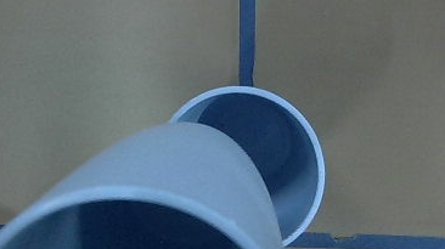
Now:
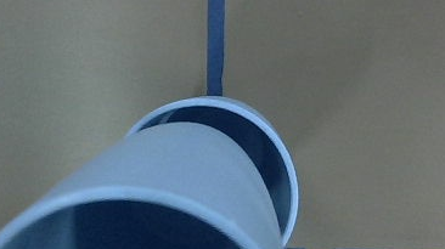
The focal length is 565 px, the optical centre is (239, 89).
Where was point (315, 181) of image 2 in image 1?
[339, 170]
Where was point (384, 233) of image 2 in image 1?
[405, 219]
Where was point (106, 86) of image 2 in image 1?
[146, 82]
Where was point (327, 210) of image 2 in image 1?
[351, 197]
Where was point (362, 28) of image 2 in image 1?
[383, 27]
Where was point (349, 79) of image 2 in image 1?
[371, 75]
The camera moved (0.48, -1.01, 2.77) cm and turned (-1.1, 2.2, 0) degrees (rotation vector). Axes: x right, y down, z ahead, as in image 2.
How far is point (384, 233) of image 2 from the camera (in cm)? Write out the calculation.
In image 1: (405, 219)
Lens distortion: small
Corrected for the turn = (405, 219) rotated by (1.1, -2.2, 0) degrees = (381, 206)
Shift in y = 206 − 233 = -27 px
Pixels from centre = 206 − 89 = 117 px
Depth = (focal length × move down − pixels from centre × move ahead) / shift = (565 × (-1.01) − 117 × 2.77) / (-27) = (-570.65 − 324.09) / (-27) = -894.74 / (-27) = 33.1 cm
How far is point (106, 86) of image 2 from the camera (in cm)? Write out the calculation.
In image 1: (146, 82)
Lens distortion: small
Corrected for the turn = (146, 82) rotated by (1.1, -2.2, 0) degrees = (124, 71)
Shift in x = 124 − 106 = 18 px
Pixels from centre = 124 − 239 = -115 px
Depth = (focal length × move right − pixels from centre × move ahead) / shift = (565 × 0.48 − (-115) × 2.77) / 18 = (271.2 − (-318.55)) / 18 = 589.75 / 18 = 32.8 cm
